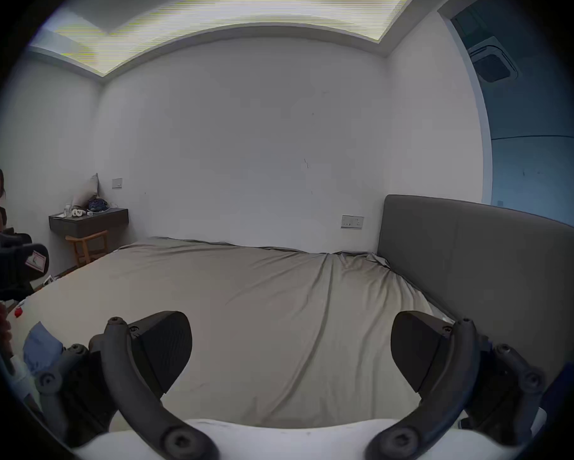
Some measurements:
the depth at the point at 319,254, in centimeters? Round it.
~130 centimeters
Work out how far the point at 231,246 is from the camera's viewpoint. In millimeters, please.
~1318 millimeters
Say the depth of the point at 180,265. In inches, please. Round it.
~36 inches
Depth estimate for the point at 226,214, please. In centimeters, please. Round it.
~130 centimeters
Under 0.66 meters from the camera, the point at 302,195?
No
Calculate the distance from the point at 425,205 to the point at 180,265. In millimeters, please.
~1404 millimeters
